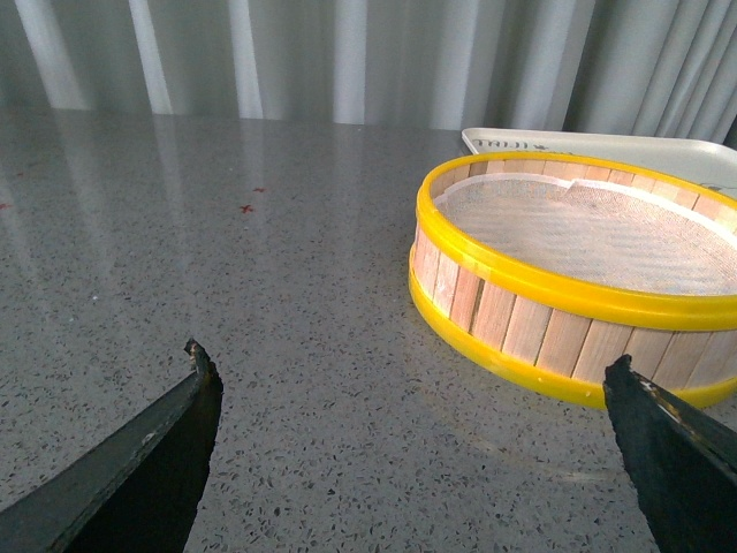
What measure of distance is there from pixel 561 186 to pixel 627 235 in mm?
71

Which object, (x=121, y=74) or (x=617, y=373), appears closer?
(x=617, y=373)

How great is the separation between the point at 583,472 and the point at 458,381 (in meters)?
0.070

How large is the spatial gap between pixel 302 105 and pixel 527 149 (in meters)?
0.345

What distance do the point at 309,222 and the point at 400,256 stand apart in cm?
9.2

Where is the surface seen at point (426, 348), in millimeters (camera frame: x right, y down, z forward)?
(34, 37, 265)

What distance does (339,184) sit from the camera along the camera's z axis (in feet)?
1.570

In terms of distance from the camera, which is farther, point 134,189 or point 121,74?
point 121,74

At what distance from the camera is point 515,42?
663 millimetres

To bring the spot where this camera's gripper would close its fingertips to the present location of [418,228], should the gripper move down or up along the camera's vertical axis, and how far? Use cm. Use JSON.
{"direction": "up", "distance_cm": 5.5}

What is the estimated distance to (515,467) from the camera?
199mm

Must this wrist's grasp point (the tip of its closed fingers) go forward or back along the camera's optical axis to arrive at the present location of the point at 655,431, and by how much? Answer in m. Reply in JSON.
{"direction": "back", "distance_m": 0.018}

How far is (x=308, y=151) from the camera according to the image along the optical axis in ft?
1.916

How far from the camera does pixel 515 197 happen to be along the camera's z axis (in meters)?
0.380

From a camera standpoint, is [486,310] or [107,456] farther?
[486,310]

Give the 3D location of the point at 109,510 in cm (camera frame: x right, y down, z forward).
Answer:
(-3.6, 3.2, 6.3)

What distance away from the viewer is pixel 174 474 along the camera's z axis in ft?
0.260

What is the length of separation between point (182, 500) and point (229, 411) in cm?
14.1

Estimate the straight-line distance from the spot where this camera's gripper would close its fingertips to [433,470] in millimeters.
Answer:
113

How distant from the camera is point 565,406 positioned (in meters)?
0.232

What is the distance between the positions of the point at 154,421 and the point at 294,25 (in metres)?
0.695

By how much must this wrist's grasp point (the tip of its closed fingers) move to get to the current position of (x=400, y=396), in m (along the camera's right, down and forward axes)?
(0.007, 0.036, 0.130)

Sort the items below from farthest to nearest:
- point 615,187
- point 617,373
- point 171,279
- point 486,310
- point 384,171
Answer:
point 384,171
point 615,187
point 171,279
point 486,310
point 617,373

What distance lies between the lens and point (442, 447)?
0.207m

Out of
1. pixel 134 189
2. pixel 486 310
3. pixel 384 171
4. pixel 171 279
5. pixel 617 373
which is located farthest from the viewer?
pixel 384 171

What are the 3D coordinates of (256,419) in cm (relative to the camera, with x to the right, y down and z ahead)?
(-5.2, 6.4, 21.5)

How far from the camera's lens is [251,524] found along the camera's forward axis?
6.80 inches
